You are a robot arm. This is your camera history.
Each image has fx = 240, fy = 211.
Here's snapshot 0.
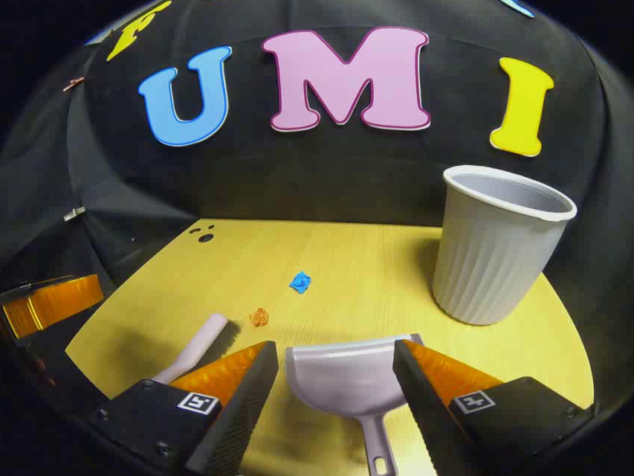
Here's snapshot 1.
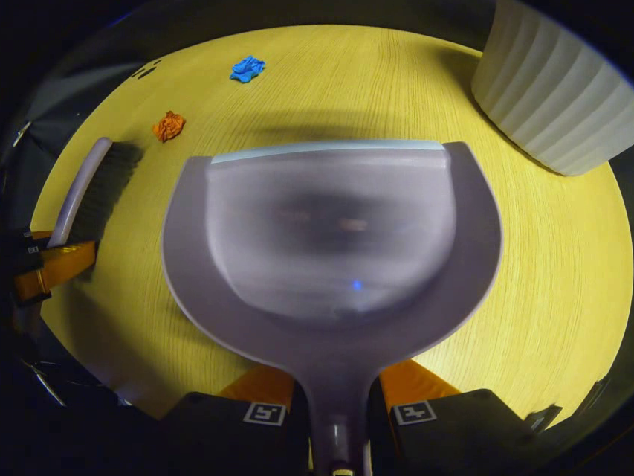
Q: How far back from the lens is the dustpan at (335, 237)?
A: 6.2 inches
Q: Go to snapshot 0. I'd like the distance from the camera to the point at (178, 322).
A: 15.3 inches
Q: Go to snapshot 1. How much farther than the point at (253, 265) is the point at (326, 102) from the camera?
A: 1.4 inches
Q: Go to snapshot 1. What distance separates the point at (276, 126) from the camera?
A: 7.5 inches
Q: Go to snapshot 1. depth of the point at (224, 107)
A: 8.2 inches
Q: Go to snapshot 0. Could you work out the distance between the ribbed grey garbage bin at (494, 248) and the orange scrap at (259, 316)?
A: 15.3 inches
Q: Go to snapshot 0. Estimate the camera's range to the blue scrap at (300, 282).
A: 18.2 inches
